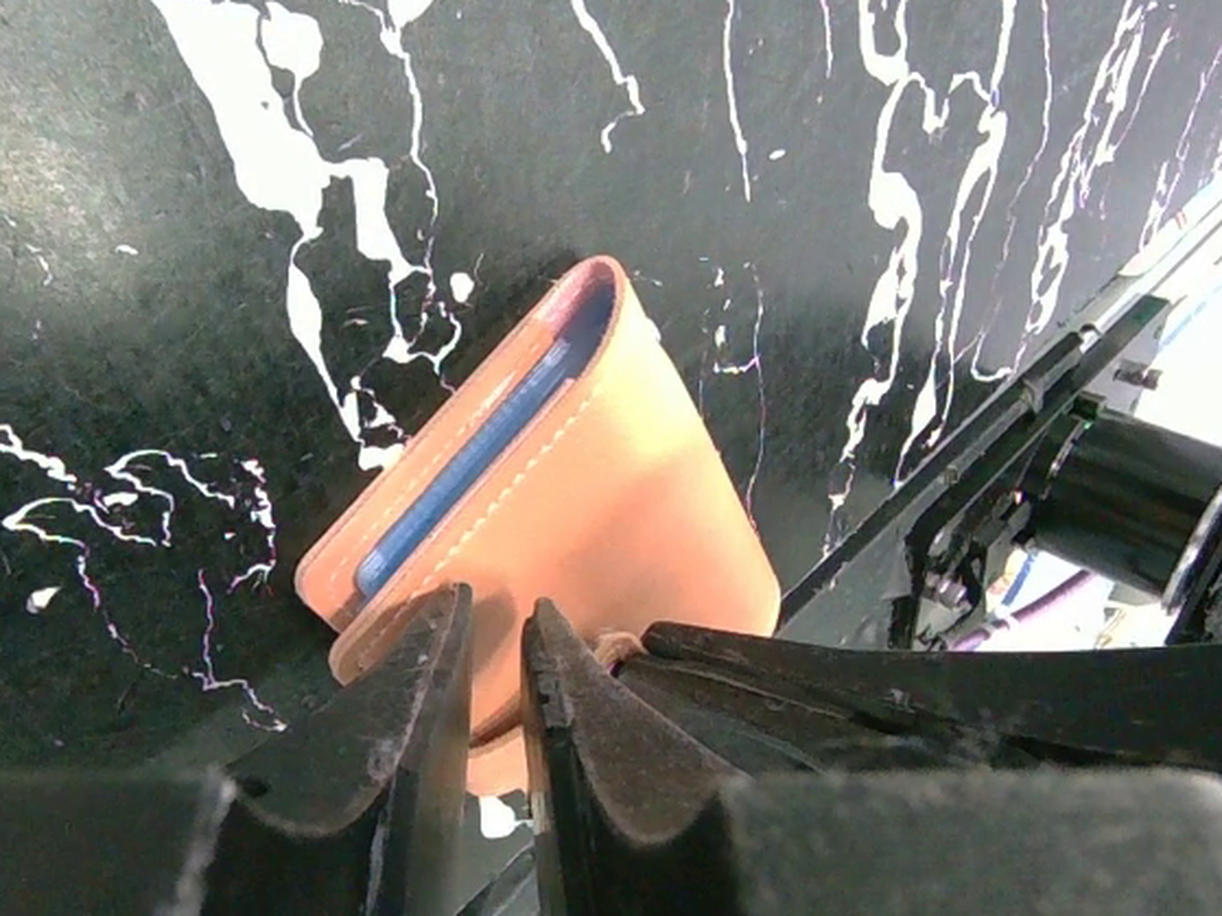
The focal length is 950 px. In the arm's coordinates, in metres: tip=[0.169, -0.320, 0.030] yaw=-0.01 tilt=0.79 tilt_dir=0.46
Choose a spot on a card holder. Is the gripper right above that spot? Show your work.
Card holder: pixel (556, 497)
Spot straight below the gripper: (480, 603)
Gap right in the image ~ 0.015 m
Gap up in the image ~ 0.014 m
Image right, in the arm's axes = (cos(yaw), sin(yaw)) = (cos(-0.01), sin(-0.01)) = (1.000, -0.010)
Image up, in the arm's axes = (-sin(yaw), cos(yaw)) = (0.010, 1.000)
Move = gap right * image right + gap up * image up = 0.015 * (1.000, -0.010) + 0.014 * (0.010, 1.000) = (0.015, 0.014) m
Target = tip + move = (0.169, -0.320) + (0.015, 0.014) = (0.184, -0.306) m
Length of the move = sqrt(0.015**2 + 0.014**2) = 0.021 m
Lined up (within 0.02 m)? 0.021 >= 0.02, so no
